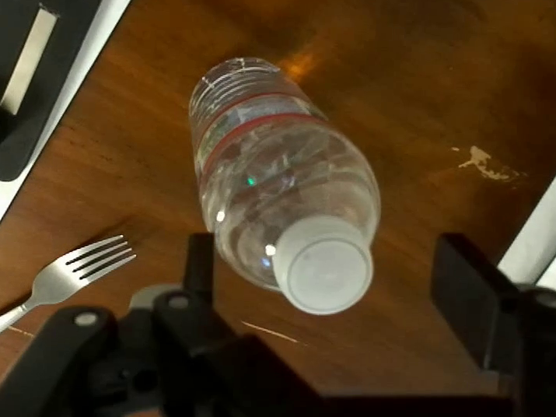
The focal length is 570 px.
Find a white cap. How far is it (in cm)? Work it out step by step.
Location: (321, 248)
Endpoints: (312, 216), (332, 312)
Size in the image = √((332 − 312)² + (312 − 216)²) = 98 px
Real size ≈ 2.9 cm
Distance = focal length × real size ÷ size in the image = 570 × 2.9 ÷ 98 = 16.9 cm
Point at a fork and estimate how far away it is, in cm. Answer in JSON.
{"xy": [103, 256], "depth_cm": 36.5}
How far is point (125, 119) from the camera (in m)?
0.333
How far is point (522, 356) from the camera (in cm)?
9.6
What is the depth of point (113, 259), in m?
0.368
